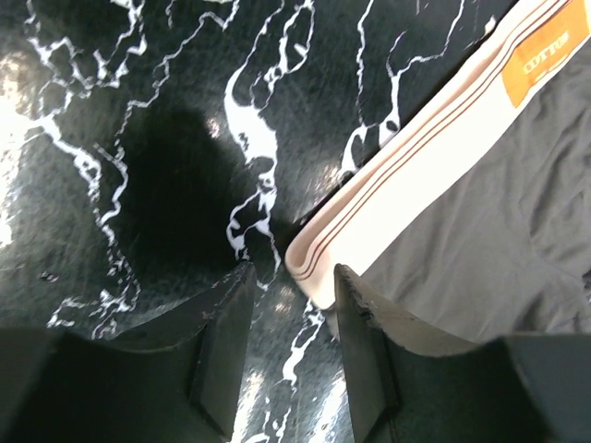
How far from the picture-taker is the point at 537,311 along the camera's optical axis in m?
0.270

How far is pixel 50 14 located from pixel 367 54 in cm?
10.5

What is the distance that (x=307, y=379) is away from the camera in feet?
0.624

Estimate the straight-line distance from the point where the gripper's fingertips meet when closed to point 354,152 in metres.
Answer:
0.057

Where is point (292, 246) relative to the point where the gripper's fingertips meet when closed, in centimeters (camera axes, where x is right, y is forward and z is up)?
(0.0, 0.7, 1.0)

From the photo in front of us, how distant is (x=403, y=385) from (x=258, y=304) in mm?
105

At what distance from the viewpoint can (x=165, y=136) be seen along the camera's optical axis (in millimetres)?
121

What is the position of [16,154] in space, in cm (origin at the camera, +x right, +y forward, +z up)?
(-8.3, 10.5, 2.1)

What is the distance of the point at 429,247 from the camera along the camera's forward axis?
0.195 metres

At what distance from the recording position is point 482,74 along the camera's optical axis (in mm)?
163

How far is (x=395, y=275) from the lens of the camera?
191 millimetres

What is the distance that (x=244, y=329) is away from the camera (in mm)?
138

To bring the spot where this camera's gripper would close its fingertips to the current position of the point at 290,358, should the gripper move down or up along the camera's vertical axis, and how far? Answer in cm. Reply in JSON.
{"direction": "down", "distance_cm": 4.8}

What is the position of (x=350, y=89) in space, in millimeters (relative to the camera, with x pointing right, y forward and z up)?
(21, 144, 54)

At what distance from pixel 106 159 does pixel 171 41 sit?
4.3 centimetres

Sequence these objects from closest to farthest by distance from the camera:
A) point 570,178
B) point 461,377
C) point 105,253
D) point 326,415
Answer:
point 461,377, point 105,253, point 326,415, point 570,178

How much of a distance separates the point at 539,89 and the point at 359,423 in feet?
0.629

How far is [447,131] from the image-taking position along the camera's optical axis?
0.165 meters

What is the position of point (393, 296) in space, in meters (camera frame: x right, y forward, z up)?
(0.053, 0.196, -0.039)

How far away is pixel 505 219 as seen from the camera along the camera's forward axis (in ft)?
0.705

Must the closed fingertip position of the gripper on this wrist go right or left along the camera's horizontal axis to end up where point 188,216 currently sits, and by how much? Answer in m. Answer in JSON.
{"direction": "left", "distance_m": 0.038}

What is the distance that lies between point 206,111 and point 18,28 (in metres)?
0.054

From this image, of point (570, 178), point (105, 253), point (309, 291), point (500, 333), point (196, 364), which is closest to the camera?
point (196, 364)

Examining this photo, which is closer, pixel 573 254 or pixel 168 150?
pixel 168 150

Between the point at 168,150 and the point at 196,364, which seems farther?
the point at 168,150

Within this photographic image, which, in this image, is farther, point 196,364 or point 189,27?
point 189,27

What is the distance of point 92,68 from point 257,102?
0.171 ft
